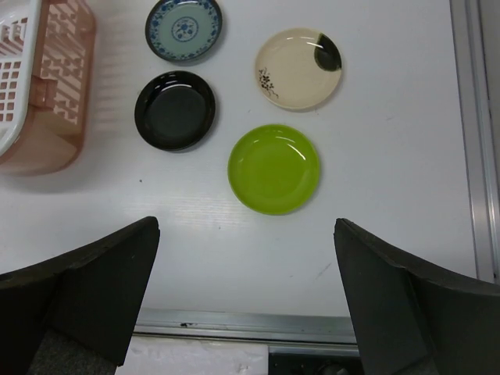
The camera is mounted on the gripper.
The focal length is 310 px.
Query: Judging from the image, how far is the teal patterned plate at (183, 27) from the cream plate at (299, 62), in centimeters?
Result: 23.6cm
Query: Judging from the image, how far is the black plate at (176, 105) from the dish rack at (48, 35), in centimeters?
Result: 21.4cm
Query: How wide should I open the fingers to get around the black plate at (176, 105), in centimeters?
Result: 14.7cm
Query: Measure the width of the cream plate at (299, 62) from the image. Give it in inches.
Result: 5.9in
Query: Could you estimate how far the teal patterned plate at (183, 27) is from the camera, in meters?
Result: 0.585m
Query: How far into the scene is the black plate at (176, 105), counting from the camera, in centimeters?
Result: 55.5cm
